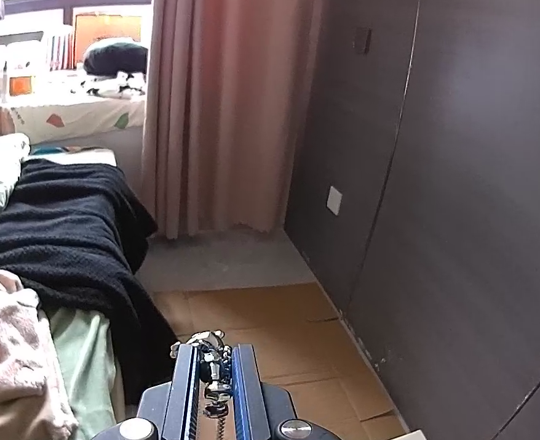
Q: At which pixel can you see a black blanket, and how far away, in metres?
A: x=75, y=230, 0.812 metres
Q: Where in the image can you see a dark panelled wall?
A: x=518, y=199
